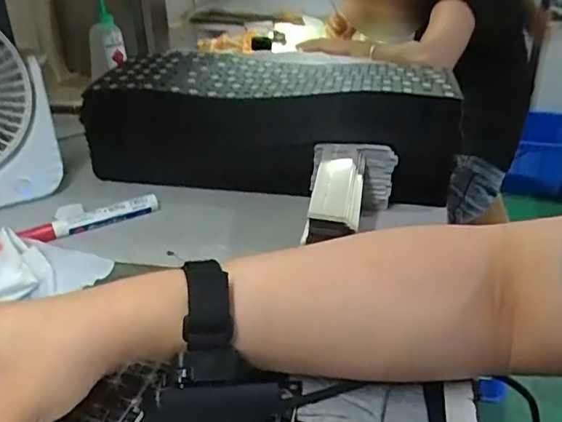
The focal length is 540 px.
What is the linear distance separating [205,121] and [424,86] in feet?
0.726

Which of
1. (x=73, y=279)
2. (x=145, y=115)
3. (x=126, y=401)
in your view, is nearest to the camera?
(x=126, y=401)

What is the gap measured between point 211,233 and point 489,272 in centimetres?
27.6

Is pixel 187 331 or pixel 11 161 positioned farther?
pixel 11 161

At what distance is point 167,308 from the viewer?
0.285 m

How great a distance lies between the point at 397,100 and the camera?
50.9 cm

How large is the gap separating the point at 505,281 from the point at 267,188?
298mm

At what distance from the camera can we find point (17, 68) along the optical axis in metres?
0.513

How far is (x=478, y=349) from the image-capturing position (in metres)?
0.306

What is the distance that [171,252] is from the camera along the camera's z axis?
0.481 m

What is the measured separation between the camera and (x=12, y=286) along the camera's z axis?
1.363 ft

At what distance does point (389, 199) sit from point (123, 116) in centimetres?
28.7

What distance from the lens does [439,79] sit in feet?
1.853

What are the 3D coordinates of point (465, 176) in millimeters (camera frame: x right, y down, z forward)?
(403, -75, 1177)

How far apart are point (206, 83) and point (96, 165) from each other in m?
0.155

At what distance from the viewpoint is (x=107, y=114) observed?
566mm

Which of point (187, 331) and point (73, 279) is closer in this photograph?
point (187, 331)

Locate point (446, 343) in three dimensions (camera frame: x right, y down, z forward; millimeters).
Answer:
(93, 75, 304)

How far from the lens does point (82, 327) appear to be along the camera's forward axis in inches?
10.87

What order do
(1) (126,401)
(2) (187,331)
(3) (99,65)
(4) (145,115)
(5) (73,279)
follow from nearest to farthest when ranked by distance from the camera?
(2) (187,331) < (1) (126,401) < (5) (73,279) < (4) (145,115) < (3) (99,65)

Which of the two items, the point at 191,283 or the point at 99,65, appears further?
the point at 99,65

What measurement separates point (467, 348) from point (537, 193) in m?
2.669

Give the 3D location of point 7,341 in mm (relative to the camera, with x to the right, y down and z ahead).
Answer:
(-135, 65, 267)
